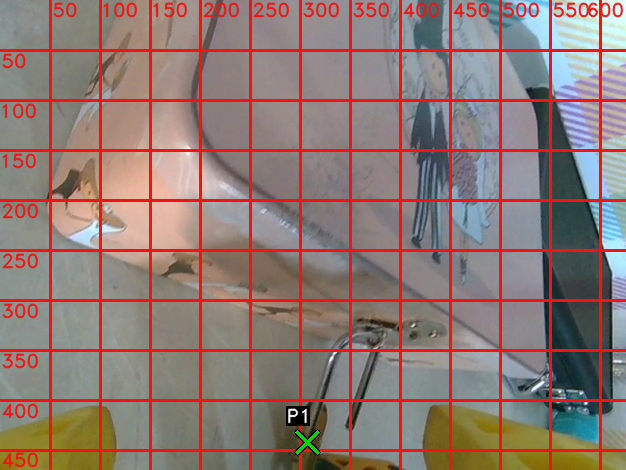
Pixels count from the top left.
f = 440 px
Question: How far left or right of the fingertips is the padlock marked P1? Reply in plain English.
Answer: 1.8 cm to the right, roughly.

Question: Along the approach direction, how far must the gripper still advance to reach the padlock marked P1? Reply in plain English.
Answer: 7.2 cm from the fingertips.

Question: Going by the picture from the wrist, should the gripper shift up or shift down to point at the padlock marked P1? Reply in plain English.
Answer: Down.

